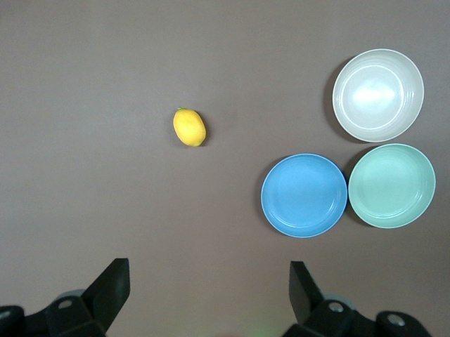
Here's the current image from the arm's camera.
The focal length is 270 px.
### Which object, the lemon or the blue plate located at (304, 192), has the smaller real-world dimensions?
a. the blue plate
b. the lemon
b.

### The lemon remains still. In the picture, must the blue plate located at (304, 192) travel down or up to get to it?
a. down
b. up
b.

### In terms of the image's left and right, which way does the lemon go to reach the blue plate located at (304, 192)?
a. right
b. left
a.

